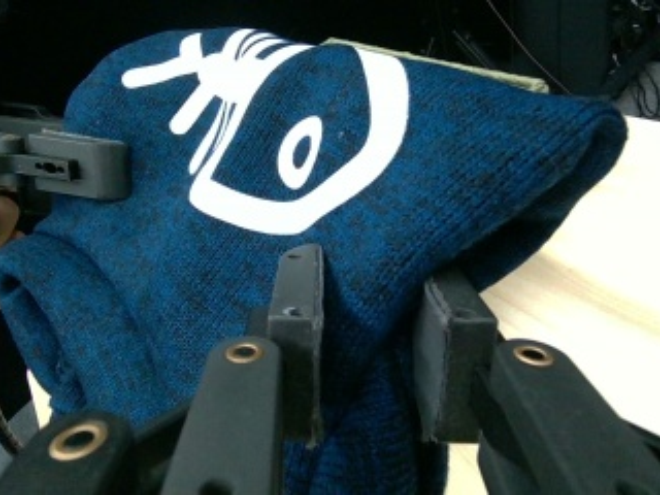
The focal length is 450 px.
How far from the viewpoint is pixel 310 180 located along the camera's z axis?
0.110m

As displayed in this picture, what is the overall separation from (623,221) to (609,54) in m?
1.147

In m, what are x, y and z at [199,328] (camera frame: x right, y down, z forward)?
(-0.035, 0.022, 0.120)

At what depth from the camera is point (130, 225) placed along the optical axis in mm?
179

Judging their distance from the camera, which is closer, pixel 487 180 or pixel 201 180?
pixel 487 180

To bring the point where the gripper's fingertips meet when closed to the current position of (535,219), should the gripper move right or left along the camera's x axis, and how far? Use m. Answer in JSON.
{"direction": "right", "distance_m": 0.037}

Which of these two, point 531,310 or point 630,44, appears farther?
point 630,44

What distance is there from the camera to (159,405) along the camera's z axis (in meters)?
0.130

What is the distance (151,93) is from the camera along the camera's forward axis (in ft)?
0.609

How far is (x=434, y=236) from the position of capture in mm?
82

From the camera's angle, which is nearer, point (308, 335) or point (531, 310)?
point (308, 335)

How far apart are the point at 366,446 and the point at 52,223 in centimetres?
19.2

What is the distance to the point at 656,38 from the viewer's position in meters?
1.354

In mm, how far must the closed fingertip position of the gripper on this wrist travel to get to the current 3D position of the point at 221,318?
35

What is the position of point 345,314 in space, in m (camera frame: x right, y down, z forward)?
(0.003, 0.013, 0.085)

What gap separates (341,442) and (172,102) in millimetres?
151

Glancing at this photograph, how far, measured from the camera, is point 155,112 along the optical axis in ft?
0.604

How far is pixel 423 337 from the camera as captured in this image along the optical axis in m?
0.081

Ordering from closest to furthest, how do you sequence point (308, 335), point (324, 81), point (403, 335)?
point (308, 335) → point (403, 335) → point (324, 81)

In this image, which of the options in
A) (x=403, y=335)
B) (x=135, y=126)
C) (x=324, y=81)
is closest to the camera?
(x=403, y=335)

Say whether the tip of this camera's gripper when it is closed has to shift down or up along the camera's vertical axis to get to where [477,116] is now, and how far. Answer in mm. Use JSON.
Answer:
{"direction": "up", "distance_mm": 31}

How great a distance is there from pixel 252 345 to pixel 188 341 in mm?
61

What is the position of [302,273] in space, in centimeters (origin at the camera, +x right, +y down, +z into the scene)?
(-0.5, 0.5, 8.2)

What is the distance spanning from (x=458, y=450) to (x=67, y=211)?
269mm

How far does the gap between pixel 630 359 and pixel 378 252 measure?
0.285 metres

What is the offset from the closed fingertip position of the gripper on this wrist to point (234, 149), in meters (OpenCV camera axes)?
(-0.037, -0.039, 0.034)

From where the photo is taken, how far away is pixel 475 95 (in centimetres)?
8.8
